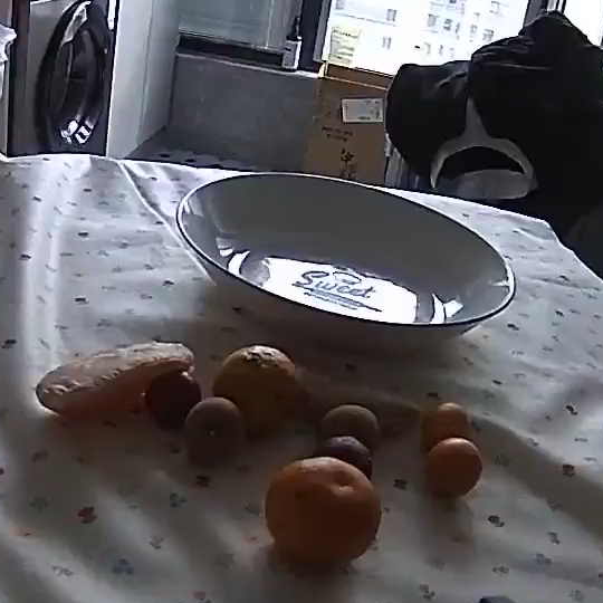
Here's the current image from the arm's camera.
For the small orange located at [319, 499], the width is 0.043 m.
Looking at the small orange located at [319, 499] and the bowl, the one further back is the bowl.
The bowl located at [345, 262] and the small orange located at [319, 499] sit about 0.273 m from each other.
